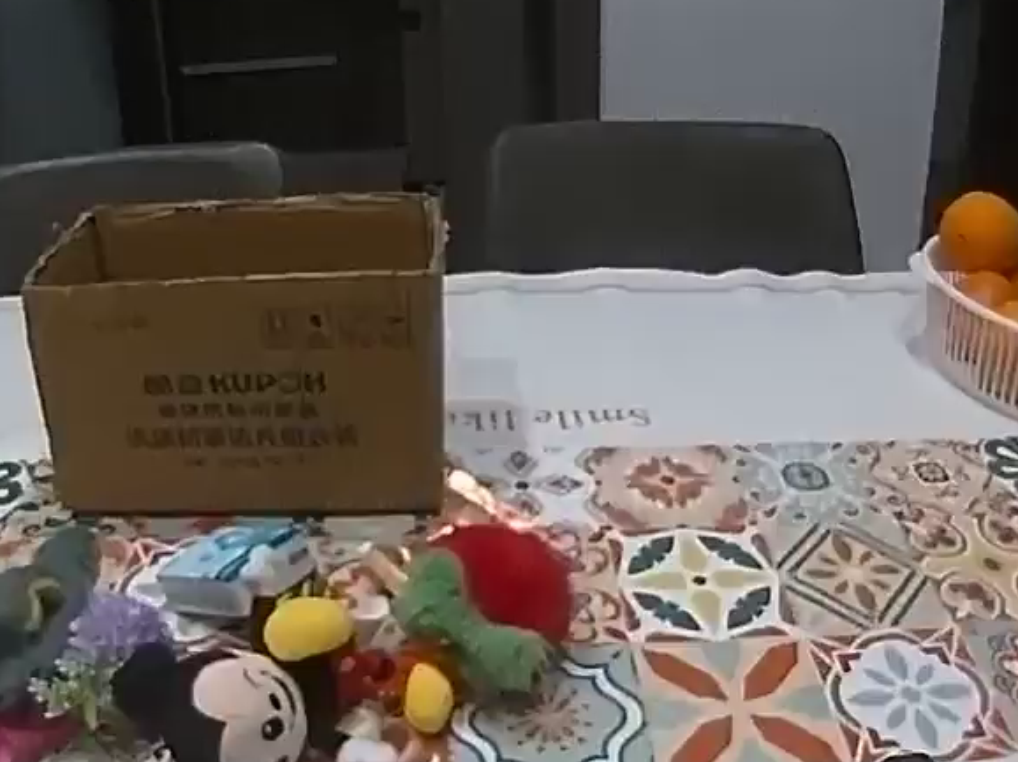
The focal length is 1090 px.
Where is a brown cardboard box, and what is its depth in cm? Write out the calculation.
Location: (224, 358)
Edge pixels: (32, 356), (441, 353)
Size in the image = √((441 − 32)² + (356 − 353)²) = 409 px
Actual size ≈ 23.0 cm
Depth = focal length × actual size ÷ size in the image = 1090 × 23.0 ÷ 409 = 61.3 cm
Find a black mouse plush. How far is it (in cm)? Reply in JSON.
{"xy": [235, 715], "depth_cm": 43.3}
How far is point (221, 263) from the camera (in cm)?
70.7
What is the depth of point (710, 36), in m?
1.59
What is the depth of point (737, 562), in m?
0.58
